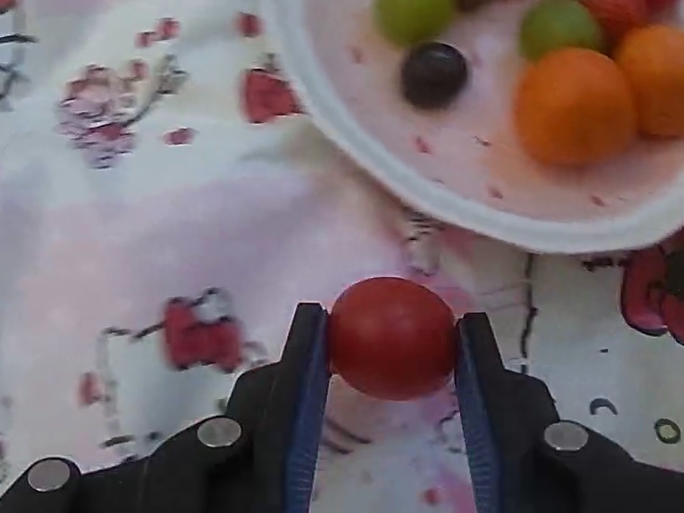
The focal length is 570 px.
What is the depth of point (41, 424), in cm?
12.6
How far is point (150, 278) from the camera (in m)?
0.146
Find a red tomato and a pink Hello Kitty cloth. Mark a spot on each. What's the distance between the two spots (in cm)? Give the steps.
Red tomato: at (393, 346), depth ≈ 12.1 cm
Pink Hello Kitty cloth: at (3, 187), depth ≈ 14.4 cm
Offset in the image plane ≈ 12.3 cm
Depth offset = 14.4 - 12.1 = 2.3 cm
Distance = √(offset in the image plane² + depth offset²) = √(12.3² + 2.3²) = 12.5 cm
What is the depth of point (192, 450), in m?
0.072
